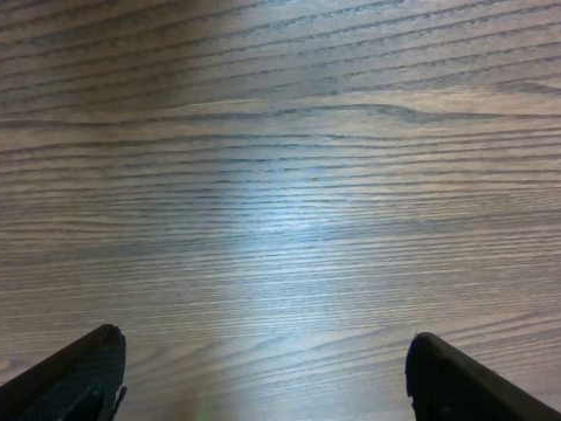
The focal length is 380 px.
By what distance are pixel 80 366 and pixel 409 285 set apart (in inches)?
8.15

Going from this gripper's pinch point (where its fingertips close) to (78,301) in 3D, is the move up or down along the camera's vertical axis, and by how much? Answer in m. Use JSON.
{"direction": "down", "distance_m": 0.020}

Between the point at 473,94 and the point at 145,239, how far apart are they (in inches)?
6.82

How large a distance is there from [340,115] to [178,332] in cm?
17.2

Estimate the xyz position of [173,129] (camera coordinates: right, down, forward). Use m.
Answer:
(-0.047, -0.036, 0.166)

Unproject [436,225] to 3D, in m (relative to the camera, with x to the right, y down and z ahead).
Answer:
(0.086, 0.008, 0.213)

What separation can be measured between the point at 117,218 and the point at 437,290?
197 mm

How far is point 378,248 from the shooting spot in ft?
0.717

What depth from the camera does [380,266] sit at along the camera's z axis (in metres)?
0.227

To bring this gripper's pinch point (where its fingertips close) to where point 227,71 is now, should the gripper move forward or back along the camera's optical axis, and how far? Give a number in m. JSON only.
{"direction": "forward", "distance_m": 0.059}

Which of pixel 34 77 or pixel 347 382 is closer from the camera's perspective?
pixel 34 77

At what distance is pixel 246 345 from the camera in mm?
260

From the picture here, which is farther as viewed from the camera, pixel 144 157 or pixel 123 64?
pixel 144 157

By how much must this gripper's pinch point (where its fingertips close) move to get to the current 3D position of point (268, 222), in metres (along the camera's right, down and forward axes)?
(-0.003, -0.027, 0.106)

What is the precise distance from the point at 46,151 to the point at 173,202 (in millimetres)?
60

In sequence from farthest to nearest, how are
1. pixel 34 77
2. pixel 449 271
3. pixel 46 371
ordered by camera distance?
1. pixel 449 271
2. pixel 34 77
3. pixel 46 371

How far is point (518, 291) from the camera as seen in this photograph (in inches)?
9.94

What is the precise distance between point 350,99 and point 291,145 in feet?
0.107

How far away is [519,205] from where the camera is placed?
210 millimetres

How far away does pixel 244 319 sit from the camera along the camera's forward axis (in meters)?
0.244

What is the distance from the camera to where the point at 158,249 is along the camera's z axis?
20.4cm

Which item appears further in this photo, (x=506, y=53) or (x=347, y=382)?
(x=347, y=382)

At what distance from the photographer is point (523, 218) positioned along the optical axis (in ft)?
0.705

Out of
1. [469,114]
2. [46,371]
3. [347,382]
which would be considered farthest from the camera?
[347,382]

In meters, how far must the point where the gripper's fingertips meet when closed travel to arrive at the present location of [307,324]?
0.165

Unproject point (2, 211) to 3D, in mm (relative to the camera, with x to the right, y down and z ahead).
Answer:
(-136, 0, 181)

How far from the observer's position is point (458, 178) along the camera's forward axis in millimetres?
195
